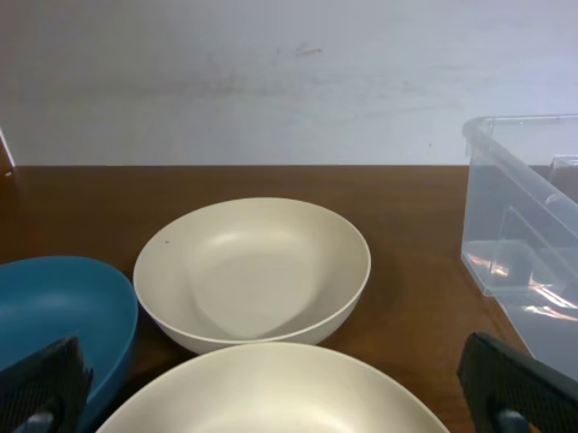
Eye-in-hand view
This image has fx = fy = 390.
* **end effector to the bowl at x=254, y=266 axial:** 10.5 inches
* **the container at x=561, y=239 lateral side:** right
* **gripper advance to level with the container at x=561, y=239:** 5.3 inches
* **the bowl at x=254, y=266 L-R distance from jaws:** left: 1.0 inches
